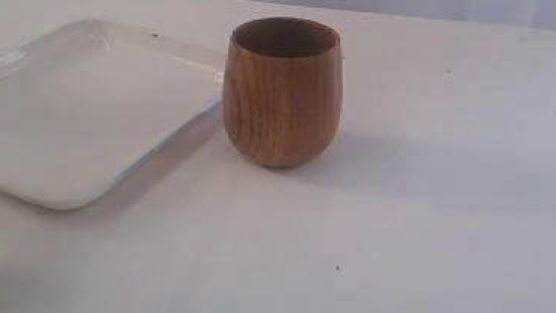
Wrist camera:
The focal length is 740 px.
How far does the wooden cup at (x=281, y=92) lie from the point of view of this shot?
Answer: Maybe 434 mm.
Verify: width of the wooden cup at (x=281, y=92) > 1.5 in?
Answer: yes
